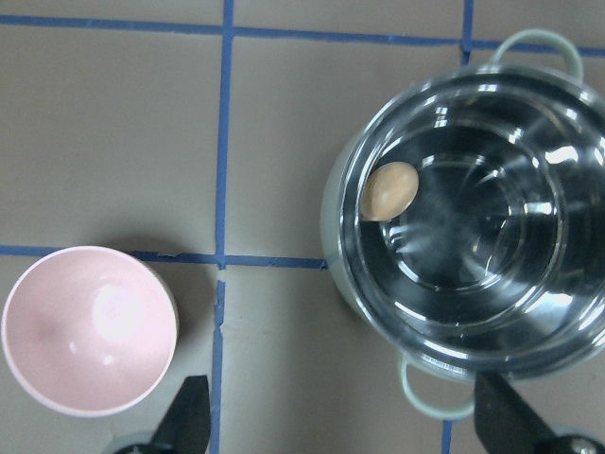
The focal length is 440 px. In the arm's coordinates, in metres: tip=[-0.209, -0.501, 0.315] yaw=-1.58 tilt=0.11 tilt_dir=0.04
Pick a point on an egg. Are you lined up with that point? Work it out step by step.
Egg: pixel (391, 186)
Going straight down, the gripper lands at: (321, 280)
Error right in the picture ≈ 0.061 m
Error up in the picture ≈ 0.093 m
Picture right, in the arm's axes = (cos(yaw), sin(yaw)) = (cos(-1.58), sin(-1.58)) = (-0.009, -1.000)
Picture up, in the arm's axes = (-sin(yaw), cos(yaw)) = (1.000, -0.009)
Move = error right · picture right + error up · picture up = 0.061 · (-0.009, -1.000) + 0.093 · (1.000, -0.009) = (0.092, -0.062) m
New position = tip + move = (-0.209, -0.501) + (0.092, -0.062) = (-0.117, -0.563) m
Distance to move = √(0.092² + (-0.062)²) = 0.111 m
Lined up (within 0.02 m)? 0.111 ≥ 0.02, so no
